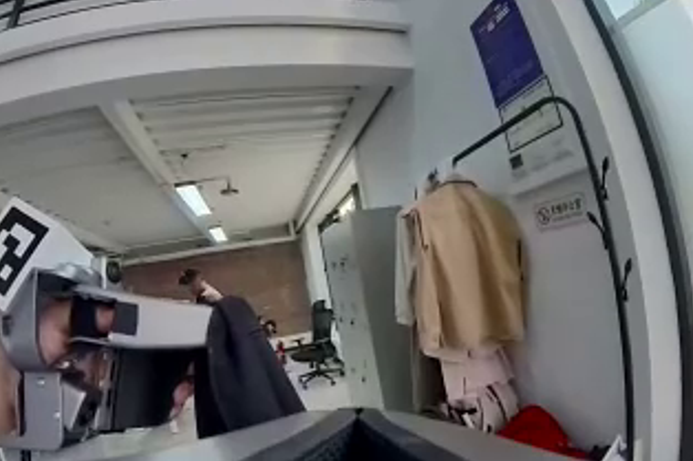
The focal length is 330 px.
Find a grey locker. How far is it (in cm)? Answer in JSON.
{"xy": [360, 243], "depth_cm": 229.8}
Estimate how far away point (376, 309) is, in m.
2.258
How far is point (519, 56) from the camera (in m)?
1.193
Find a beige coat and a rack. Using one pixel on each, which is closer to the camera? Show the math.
Beige coat: at (468, 283), depth ≈ 135.8 cm
Rack: at (596, 173), depth ≈ 82.9 cm
Compare the depths: 82.9 < 135.8
Closer: rack
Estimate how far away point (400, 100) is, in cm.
227.4
